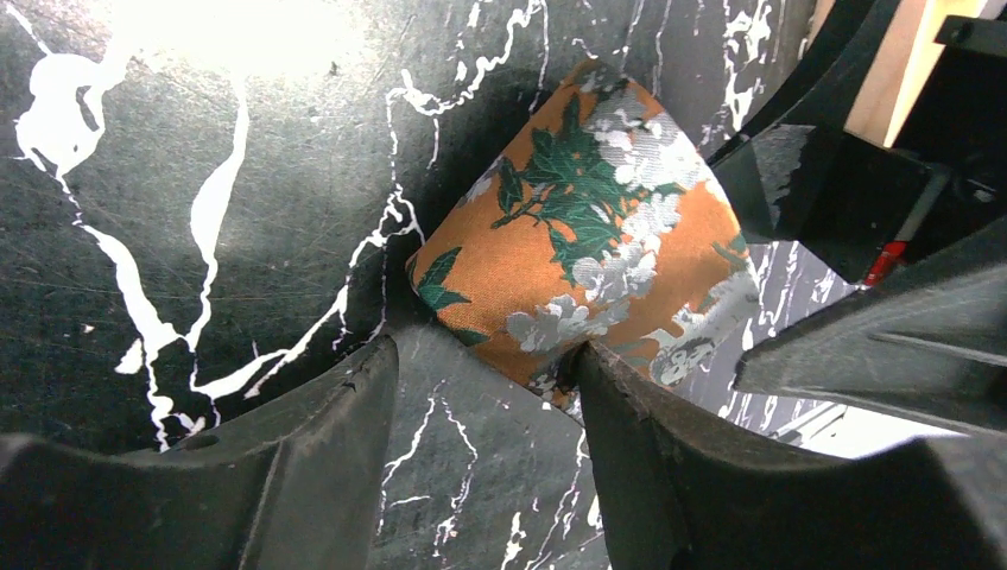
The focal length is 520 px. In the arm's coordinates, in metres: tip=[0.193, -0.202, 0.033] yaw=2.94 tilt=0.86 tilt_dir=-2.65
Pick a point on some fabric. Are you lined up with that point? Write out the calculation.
Fabric: pixel (586, 248)
Spot straight below the gripper: (485, 350)
Gap right in the image ≈ 0.010 m
Gap up in the image ≈ 0.035 m
Image right, in the arm's axes = (cos(yaw), sin(yaw)) = (cos(2.94), sin(2.94)) = (-0.980, 0.200)
Image up, in the arm's axes = (-sin(yaw), cos(yaw)) = (-0.200, -0.980)
Move = gap right · image right + gap up · image up = 0.010 · (-0.980, 0.200) + 0.035 · (-0.200, -0.980) = (-0.017, -0.032) m
Target = tip + move = (0.193, -0.202) + (-0.017, -0.032) = (0.176, -0.234) m
Distance to move = √((-0.017)² + (-0.032)²) = 0.036 m
Lined up (within 0.02 m)? 0.036 ≥ 0.02, so no
